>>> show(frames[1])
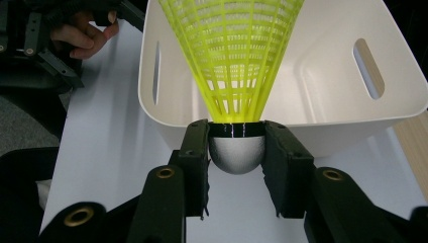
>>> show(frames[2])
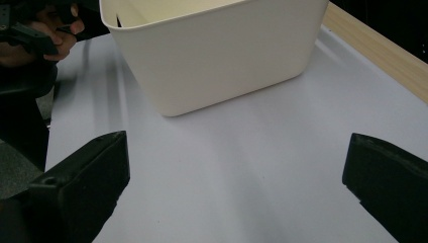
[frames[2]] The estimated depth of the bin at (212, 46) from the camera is 0.233 meters.
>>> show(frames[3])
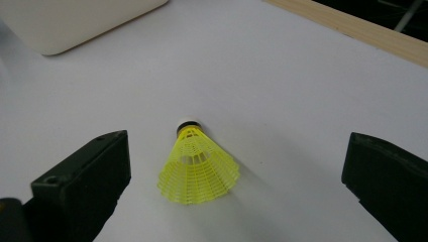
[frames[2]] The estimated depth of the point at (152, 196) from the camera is 0.254 meters.
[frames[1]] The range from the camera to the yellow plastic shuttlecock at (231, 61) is 0.087 meters.
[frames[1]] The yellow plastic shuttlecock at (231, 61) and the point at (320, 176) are 0.052 meters apart.
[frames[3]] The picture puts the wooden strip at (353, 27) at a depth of 0.347 meters.
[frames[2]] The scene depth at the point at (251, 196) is 0.242 meters.
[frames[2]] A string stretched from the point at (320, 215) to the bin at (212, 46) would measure 0.208 meters.
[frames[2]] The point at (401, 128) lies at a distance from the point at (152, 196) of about 0.316 meters.
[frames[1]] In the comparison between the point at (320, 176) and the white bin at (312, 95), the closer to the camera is the point at (320, 176).
